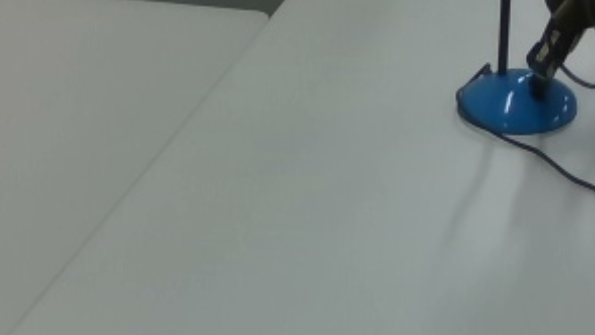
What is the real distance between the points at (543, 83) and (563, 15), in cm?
12.8
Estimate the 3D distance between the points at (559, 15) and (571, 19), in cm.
1.4
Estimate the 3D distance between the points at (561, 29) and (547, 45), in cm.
2.4
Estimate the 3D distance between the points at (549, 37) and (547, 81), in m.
0.096
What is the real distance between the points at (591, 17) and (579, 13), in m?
0.014
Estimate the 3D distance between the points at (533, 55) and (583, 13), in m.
0.072
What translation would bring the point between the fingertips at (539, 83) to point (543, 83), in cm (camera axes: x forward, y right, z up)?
-1.8, 0.0, -0.3
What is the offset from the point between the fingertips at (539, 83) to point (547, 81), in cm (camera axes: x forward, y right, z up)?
-1.8, 0.5, -0.1
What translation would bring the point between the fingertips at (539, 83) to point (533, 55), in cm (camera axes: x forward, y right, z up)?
-10.3, -3.1, 1.3
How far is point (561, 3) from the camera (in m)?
1.308
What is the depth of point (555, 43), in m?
1.345
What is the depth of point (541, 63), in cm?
134.7
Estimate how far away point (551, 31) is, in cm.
134.0
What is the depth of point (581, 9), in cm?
129.9
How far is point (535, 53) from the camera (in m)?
1.346
